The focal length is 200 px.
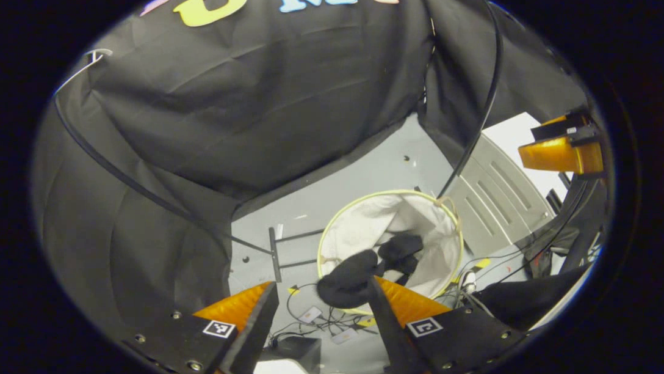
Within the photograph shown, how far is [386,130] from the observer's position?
1.002m

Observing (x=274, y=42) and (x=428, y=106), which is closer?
(x=274, y=42)

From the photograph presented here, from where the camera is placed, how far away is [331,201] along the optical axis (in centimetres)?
89.9

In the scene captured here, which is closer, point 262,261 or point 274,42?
point 274,42

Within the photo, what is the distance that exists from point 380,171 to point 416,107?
47.0cm

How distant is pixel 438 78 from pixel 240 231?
4.532 feet

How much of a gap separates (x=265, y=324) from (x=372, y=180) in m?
0.863

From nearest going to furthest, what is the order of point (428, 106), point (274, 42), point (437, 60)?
point (274, 42), point (437, 60), point (428, 106)

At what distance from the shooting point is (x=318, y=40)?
19.80 inches

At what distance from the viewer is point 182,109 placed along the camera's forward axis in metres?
0.519

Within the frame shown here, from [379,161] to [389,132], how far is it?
0.699 ft

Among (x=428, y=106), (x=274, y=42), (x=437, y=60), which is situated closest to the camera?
(x=274, y=42)

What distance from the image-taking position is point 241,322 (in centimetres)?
8.0

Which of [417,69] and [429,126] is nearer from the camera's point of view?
[417,69]

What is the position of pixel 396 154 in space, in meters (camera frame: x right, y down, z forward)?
(0.340, -0.193, 0.972)

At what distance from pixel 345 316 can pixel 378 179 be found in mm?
688

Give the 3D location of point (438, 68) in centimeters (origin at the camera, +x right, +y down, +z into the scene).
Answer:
(53.6, -65.7, 67.8)

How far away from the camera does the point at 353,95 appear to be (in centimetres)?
75.7

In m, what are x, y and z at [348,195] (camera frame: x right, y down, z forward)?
(0.078, 0.046, 0.894)

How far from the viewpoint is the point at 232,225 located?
96.2 centimetres

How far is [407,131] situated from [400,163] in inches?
10.85

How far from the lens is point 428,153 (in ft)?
3.095

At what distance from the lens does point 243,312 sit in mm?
91
